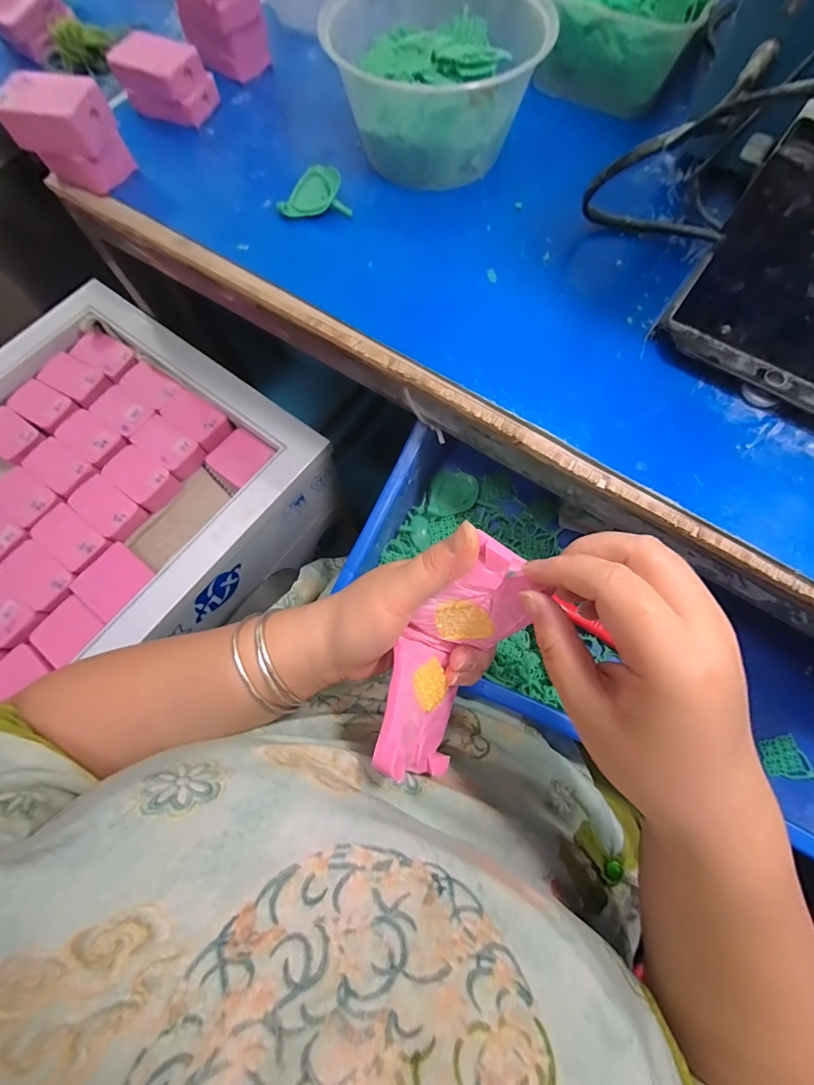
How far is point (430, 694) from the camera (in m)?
0.199
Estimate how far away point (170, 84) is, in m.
0.360
